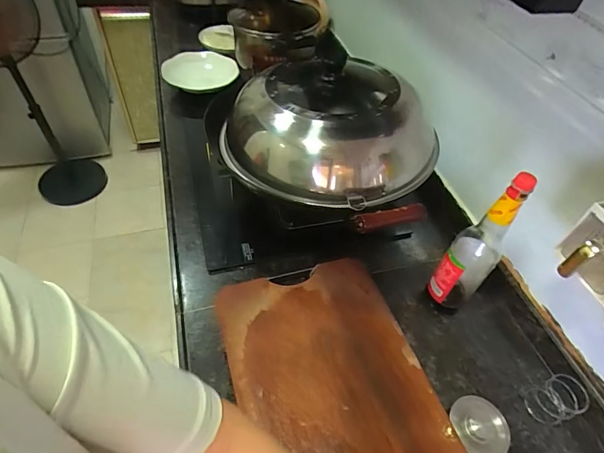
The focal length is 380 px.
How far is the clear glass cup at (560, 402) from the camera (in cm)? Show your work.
Endpoints: (530, 415), (582, 385)
Real size ≈ 8.8 cm
Size in pixels = √((582 - 530)² + (415 - 385)²) = 60 px
Distance from the camera = focal length · real size / size in pixels = 380 · 8.8 / 60 = 55.7 cm
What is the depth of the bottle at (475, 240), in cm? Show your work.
Endpoints: (535, 176), (434, 301)
Real size ≈ 24.3 cm
Size in pixels = √((535 - 434)² + (301 - 176)²) = 161 px
Distance from the camera = focal length · real size / size in pixels = 380 · 24.3 / 161 = 57.4 cm
